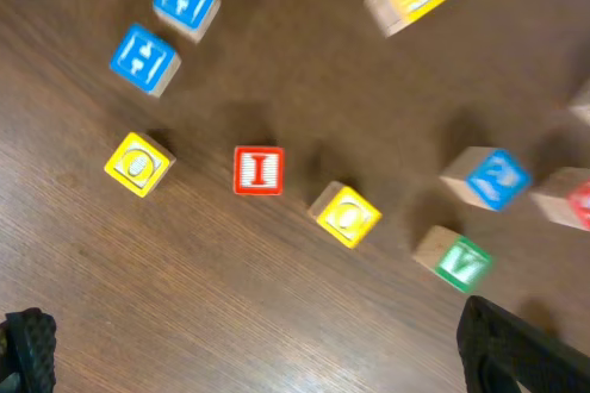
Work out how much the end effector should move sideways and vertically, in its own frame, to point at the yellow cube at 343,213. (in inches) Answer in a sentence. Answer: The sideways and vertical offset from the gripper's axis to the yellow cube at 343,213 is 2.5 inches to the right and 2.0 inches down.
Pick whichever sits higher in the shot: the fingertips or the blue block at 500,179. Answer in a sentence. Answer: The blue block at 500,179 is higher in the shot.
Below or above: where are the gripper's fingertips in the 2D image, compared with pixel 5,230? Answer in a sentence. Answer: The gripper's fingertips appear below pixel 5,230 in the 2D image.
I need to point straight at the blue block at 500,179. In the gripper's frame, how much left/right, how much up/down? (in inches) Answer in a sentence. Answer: To center the blue block at 500,179 on the tool axis, the gripper moves 6.5 inches to the right and 1.2 inches down.
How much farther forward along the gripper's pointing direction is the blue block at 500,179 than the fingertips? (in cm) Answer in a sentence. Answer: The fingertips would draw even with the blue block at 500,179 after a forward move of 15.7 centimetres.
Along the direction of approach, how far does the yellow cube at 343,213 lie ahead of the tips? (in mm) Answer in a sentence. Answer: The along-axis distance from the fingertips to the yellow cube at 343,213 works out to 148 millimetres.
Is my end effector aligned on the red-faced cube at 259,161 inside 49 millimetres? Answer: Yes.
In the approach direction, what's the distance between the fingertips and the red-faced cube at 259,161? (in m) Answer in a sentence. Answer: In the pointing direction, the distance still to close between the jaws and the red-faced cube at 259,161 is 0.155 metres.
